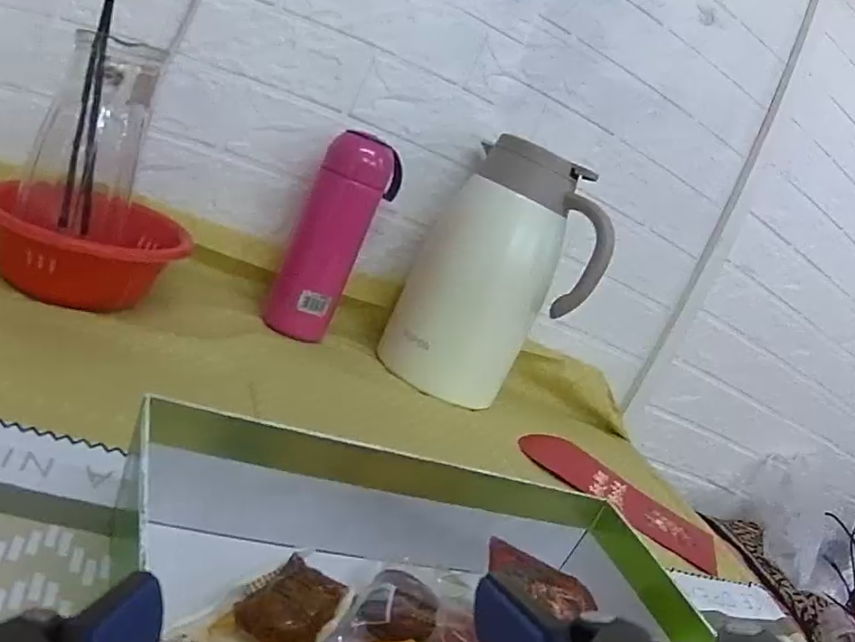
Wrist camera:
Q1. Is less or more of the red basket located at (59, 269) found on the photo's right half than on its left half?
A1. less

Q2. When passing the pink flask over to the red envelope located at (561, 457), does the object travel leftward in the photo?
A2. no

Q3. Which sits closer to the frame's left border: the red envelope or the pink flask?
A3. the pink flask

